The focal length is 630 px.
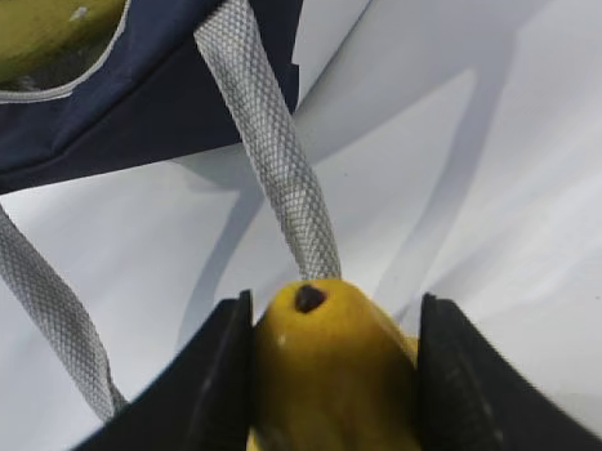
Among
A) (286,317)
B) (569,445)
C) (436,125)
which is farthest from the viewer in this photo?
(436,125)

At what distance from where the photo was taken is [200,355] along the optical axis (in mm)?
95

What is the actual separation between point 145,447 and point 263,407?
38 mm

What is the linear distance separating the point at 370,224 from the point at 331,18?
4.94 inches

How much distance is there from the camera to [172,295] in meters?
0.294

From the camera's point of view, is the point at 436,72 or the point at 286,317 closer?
the point at 286,317

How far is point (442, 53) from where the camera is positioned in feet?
0.940

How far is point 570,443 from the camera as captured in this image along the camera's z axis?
7.1cm

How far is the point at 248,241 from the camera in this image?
28.7 centimetres

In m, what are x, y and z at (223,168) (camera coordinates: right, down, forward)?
(-0.040, -0.030, 0.332)

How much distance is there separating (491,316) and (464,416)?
0.119m

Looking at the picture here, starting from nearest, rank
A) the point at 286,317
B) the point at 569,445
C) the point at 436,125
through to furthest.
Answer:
the point at 569,445 < the point at 286,317 < the point at 436,125

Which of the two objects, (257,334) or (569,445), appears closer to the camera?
(569,445)

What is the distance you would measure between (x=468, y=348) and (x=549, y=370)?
95 millimetres

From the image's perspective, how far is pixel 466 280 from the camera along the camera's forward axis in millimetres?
208

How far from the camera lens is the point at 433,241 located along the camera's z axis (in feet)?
0.739

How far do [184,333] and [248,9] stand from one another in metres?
0.143

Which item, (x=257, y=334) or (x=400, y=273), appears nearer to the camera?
(x=257, y=334)

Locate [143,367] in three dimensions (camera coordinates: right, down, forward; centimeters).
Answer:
(-6.6, 6.0, 27.5)

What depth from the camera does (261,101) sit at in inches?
7.28

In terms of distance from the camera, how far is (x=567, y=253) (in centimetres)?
19.2

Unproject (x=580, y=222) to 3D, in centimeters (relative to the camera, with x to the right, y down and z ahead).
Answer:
(8.8, -0.1, 19.6)

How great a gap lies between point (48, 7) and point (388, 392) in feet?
0.936
